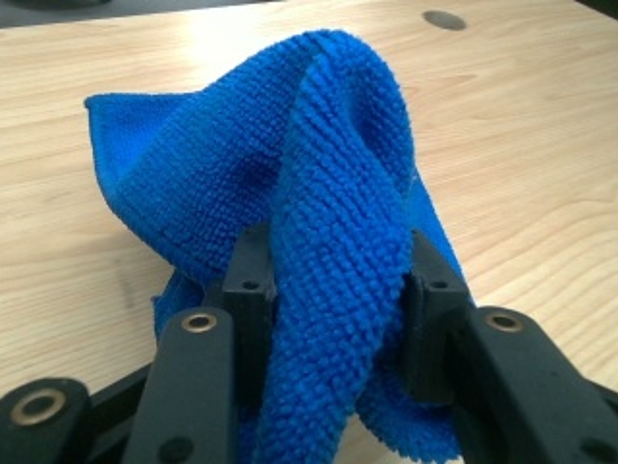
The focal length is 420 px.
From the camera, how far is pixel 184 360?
0.059 m

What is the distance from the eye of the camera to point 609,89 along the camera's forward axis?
41.2 cm

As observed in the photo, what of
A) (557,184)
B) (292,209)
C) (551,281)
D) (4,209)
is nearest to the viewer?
(292,209)

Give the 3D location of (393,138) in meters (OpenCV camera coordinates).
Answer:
(0.019, -0.021, 0.096)

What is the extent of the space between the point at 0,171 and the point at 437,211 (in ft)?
0.831

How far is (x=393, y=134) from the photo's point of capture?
0.096 meters

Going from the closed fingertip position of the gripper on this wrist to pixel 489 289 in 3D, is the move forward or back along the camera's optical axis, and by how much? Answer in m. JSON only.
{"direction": "forward", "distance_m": 0.113}

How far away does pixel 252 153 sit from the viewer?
0.099 m

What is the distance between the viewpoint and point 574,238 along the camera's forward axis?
0.263 meters

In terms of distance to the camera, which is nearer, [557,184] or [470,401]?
[470,401]

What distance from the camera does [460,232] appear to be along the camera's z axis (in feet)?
0.823

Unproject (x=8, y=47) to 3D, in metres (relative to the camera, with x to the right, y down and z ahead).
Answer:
(-0.228, -0.140, 0.303)

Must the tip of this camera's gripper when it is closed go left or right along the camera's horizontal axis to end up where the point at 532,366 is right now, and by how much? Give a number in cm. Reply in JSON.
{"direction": "right", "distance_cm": 2.9}

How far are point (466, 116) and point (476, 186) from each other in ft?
0.275

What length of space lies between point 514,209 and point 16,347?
279 mm

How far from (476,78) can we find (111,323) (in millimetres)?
363

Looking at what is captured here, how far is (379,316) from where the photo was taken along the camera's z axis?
0.264 ft

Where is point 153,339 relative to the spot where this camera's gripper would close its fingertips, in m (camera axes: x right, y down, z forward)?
(-0.070, 0.039, 0.063)

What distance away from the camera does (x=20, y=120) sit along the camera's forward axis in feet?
0.828

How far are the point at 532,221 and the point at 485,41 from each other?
264mm

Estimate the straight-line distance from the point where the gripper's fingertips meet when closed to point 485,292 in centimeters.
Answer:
14.4

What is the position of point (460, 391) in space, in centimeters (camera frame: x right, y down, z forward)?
(2.5, 2.7, 7.2)

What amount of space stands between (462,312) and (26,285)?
0.619 feet

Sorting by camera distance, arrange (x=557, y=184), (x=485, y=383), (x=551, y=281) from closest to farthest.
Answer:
(x=485, y=383) → (x=551, y=281) → (x=557, y=184)

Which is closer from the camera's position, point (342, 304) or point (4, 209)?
point (342, 304)

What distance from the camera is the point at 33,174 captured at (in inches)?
8.88

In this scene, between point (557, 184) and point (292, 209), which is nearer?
point (292, 209)
